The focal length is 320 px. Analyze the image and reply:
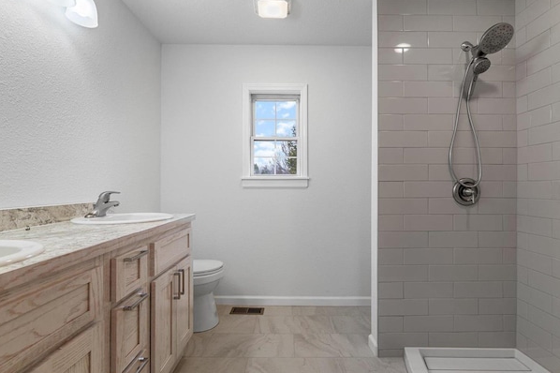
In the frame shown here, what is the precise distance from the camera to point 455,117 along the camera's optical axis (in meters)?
2.04

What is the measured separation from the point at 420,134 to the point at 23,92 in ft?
7.03

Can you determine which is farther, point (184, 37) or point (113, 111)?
point (184, 37)

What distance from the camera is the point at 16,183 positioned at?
4.64 ft

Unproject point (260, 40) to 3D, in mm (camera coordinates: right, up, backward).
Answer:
(-171, 1297, -2880)

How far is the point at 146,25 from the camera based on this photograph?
263 cm

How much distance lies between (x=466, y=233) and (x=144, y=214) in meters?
2.04

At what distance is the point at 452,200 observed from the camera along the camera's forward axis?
6.74 feet

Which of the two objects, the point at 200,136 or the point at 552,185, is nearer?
the point at 552,185

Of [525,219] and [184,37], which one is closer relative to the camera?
[525,219]

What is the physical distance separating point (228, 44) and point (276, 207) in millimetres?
1557

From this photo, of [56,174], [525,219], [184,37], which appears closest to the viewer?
[56,174]

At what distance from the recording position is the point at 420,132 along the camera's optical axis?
6.76ft

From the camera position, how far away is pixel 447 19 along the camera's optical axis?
6.78 ft

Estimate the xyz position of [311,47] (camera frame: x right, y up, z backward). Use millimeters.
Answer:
(287, 1272, -2960)

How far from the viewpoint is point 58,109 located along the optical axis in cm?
167

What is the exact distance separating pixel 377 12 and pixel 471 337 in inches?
85.1

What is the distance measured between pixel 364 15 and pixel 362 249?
6.37 feet

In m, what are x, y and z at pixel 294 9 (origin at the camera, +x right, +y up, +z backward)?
(0.11, 1.31, -2.40)

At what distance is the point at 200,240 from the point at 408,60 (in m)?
2.20

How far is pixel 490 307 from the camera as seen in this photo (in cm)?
204

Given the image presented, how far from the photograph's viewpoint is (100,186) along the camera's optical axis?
2028mm

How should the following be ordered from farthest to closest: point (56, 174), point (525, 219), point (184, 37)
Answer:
point (184, 37) → point (525, 219) → point (56, 174)
